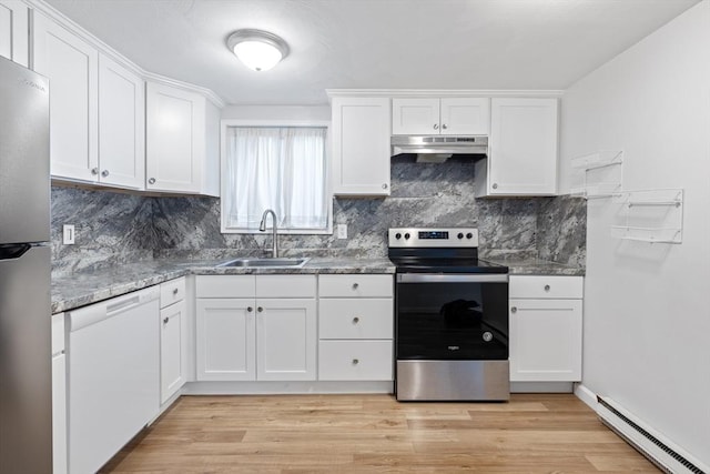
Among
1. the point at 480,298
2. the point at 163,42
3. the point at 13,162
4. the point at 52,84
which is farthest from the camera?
the point at 480,298

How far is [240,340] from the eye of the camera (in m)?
2.36

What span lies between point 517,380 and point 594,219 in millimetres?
1170

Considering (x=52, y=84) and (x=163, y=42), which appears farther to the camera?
(x=163, y=42)

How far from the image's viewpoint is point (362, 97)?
2586 millimetres

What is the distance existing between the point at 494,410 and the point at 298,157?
93.0 inches

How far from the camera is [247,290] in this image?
236cm

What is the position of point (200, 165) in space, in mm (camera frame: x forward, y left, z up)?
(2588, 1142, 524)

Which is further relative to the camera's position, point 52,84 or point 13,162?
point 52,84

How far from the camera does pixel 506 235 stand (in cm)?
293

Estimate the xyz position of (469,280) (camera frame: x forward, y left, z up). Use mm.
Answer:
(2297, -752, -283)

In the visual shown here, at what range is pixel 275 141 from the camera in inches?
117

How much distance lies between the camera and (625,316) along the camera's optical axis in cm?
199

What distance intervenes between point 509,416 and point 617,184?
1.52 meters

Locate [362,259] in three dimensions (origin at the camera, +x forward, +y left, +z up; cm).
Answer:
(288, -6, -18)

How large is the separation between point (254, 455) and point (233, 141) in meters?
2.31

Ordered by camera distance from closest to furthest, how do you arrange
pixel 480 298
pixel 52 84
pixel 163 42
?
pixel 52 84, pixel 163 42, pixel 480 298

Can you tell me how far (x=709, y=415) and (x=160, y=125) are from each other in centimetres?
338

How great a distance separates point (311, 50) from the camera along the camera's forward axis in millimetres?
1984

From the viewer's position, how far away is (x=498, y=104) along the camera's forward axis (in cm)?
258

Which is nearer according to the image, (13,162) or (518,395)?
(13,162)

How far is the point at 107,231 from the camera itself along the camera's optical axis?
2.41 m

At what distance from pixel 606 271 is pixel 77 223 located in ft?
10.7
